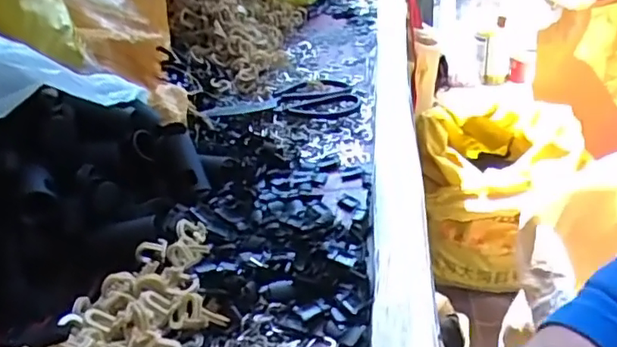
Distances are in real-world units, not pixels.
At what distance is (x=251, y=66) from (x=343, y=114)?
0.152 meters

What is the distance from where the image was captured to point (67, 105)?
1.618 ft

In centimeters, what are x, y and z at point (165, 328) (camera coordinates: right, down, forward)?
(-9.6, 10.4, 39.2)

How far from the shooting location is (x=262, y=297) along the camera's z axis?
420mm

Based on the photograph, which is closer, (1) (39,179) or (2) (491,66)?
(1) (39,179)

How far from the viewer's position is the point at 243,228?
521 millimetres

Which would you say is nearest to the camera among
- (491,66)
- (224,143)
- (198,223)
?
(198,223)

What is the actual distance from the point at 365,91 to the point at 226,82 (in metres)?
0.186

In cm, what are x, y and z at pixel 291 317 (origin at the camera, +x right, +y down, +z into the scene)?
(-1.2, 10.2, 41.4)

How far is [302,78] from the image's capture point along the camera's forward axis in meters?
0.808

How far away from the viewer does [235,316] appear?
0.406 meters

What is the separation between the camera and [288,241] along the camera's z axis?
1.567 feet

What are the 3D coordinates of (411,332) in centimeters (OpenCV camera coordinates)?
(6.9, 10.7, 39.2)

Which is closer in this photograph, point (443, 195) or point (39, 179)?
point (39, 179)

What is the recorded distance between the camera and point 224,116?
69.4cm

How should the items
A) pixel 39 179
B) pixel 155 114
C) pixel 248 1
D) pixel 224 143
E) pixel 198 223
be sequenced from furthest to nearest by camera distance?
pixel 248 1
pixel 224 143
pixel 155 114
pixel 198 223
pixel 39 179

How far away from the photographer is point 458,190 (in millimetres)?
1236

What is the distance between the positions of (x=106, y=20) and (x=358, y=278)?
45.0 centimetres

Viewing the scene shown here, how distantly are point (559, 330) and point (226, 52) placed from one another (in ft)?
2.086

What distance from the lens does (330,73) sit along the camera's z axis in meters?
0.841

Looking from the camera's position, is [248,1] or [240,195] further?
[248,1]

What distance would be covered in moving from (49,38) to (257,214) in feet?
0.820

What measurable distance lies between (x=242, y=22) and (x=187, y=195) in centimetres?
40.4
